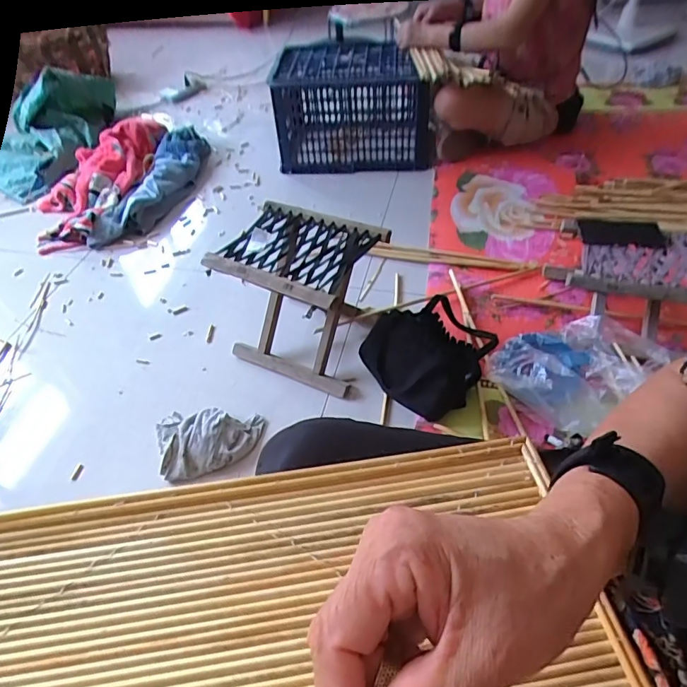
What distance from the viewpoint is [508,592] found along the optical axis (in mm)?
172

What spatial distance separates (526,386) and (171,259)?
3.105 feet

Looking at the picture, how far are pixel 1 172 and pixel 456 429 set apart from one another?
1635mm

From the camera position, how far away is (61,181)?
55.85 inches

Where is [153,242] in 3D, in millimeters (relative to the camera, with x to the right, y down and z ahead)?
(-522, -277, 1312)

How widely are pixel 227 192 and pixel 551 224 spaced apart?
93.2cm

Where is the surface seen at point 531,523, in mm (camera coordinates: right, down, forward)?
(81, 78, 206)

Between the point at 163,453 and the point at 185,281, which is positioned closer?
the point at 163,453

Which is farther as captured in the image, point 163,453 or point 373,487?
point 163,453

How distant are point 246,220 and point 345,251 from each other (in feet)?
2.02

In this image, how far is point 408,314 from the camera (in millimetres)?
912

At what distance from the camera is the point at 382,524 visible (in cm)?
18.5

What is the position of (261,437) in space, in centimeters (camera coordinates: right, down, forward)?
(-15.4, 17.7, 90.1)

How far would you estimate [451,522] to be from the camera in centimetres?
18.6

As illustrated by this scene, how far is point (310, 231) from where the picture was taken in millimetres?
897

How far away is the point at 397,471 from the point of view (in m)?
0.35

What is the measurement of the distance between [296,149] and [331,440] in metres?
1.24

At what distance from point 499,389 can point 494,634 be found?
766mm

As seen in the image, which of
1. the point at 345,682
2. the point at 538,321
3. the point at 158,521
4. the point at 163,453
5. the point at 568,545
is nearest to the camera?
the point at 345,682

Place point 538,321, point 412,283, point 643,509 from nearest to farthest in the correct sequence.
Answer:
point 643,509 < point 538,321 < point 412,283

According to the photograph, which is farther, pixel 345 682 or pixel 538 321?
pixel 538 321

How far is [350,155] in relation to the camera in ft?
4.88

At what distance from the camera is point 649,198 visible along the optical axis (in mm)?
1328
